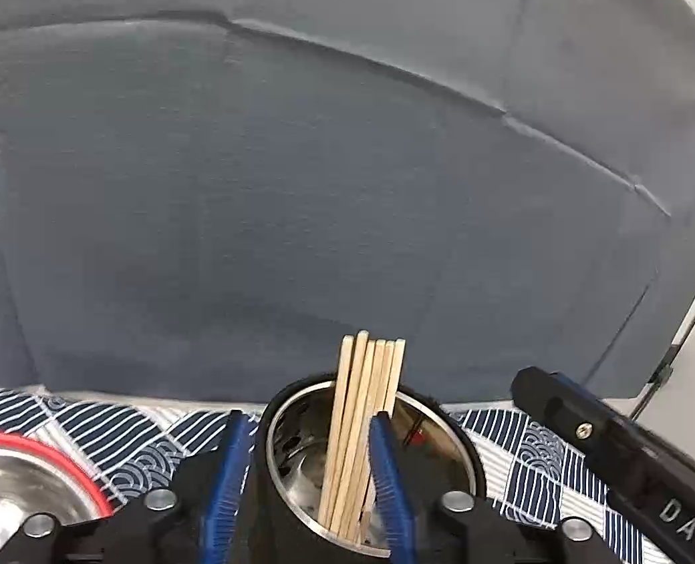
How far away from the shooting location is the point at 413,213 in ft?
1.03

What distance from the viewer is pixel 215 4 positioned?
199 millimetres

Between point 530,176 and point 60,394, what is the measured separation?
0.46 meters

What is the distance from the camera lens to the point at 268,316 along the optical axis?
12.76 inches

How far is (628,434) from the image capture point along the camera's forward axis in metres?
0.10

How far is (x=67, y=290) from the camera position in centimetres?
25.9

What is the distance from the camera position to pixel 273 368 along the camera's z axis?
35.4 cm

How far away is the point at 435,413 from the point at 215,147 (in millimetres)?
207

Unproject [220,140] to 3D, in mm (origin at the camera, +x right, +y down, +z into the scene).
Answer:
(-79, -92, 245)

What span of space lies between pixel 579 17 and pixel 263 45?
271mm

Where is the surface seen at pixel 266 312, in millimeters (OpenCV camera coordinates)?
(-64, 24, 322)

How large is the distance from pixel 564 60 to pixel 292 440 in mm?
354

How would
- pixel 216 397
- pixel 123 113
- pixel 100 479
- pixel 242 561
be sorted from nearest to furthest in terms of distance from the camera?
pixel 242 561
pixel 123 113
pixel 100 479
pixel 216 397

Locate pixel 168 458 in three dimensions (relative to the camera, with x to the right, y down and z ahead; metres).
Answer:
(-0.146, 0.143, 0.292)

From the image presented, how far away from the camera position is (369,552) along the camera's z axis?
4.79 inches

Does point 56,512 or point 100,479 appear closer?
point 56,512

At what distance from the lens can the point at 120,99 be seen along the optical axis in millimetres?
210

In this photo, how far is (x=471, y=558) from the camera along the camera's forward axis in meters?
0.06

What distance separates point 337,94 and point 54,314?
0.876ft

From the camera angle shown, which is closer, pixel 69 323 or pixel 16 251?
pixel 16 251

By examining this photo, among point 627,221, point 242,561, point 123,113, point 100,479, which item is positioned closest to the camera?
point 242,561

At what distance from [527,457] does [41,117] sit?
563 mm

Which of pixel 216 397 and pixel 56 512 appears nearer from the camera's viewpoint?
pixel 56 512
